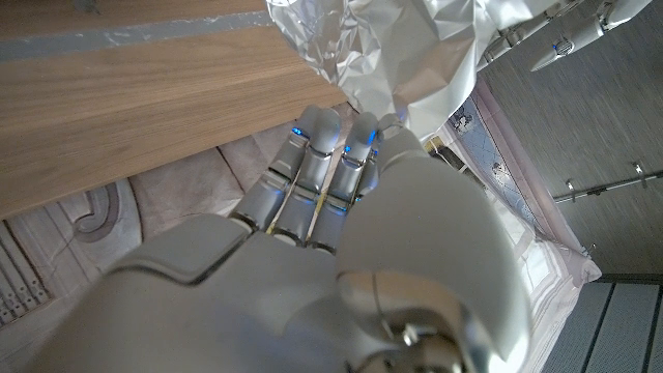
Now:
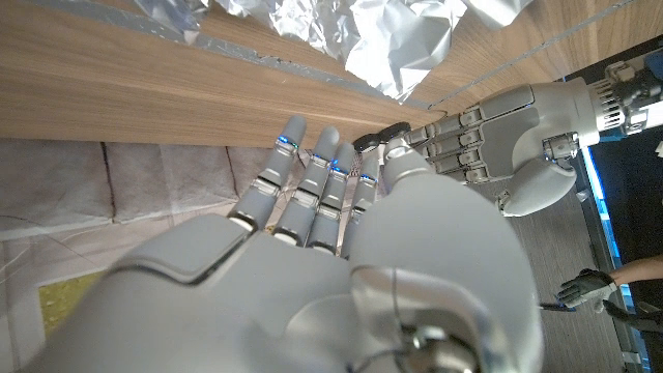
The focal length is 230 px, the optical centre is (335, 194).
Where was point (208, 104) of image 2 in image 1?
[285, 77]
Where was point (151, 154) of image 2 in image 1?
[249, 144]
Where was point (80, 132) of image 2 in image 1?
[206, 141]
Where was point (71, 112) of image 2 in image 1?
[204, 123]
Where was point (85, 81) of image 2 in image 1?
[214, 90]
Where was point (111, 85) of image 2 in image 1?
[227, 87]
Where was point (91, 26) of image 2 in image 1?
[222, 37]
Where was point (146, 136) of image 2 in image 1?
[244, 129]
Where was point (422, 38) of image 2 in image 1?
moved
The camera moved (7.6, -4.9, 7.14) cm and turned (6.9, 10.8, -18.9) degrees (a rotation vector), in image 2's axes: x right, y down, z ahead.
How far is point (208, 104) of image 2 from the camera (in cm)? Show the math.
In image 1: (285, 77)
Lens distortion: small, but non-square pixels can throw off triangulation
Depth by eye ≈ 32.3 cm
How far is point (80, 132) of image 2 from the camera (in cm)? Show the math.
In image 1: (206, 141)
Lens distortion: small
With the camera's turn undone = (206, 141) rotated by (-6.9, -10.8, 18.9) degrees = (171, 115)
Disparity in x = 171 − 80 = 91 px
Pixels from centre = 171 − 335 = -164 px
Depth = (focal length × move right − pixels from centre × move ahead) / disparity = (230 × 7.6 − (-164) × 7.14) / 91 = (1748 − (-1170.96)) / 91 = 2918.96 / 91 = 32.1 cm
